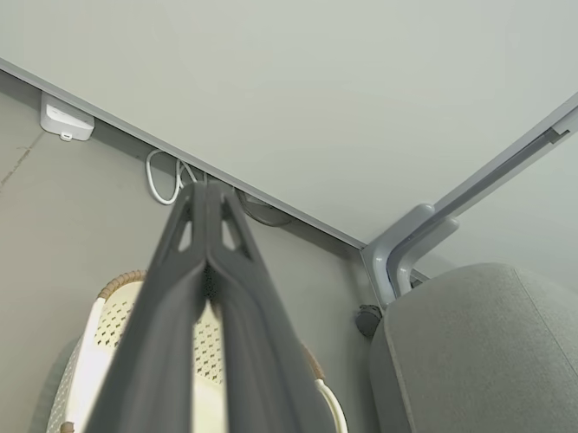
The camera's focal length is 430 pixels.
dist the point at (398, 273) to the point at (471, 51)? Use inches.
20.2 inches.

I want to know how far the point at (334, 151) is from the camera. Use inches.
32.1 inches.

How far from the point at (377, 292) is the point at (334, 151)? Use inches.
12.9 inches.

I want to know how far the point at (451, 143) is from the point at (49, 221). Use inches.
28.0 inches.

What's the camera's distance to the point at (451, 143)? Use inches.
32.6 inches.

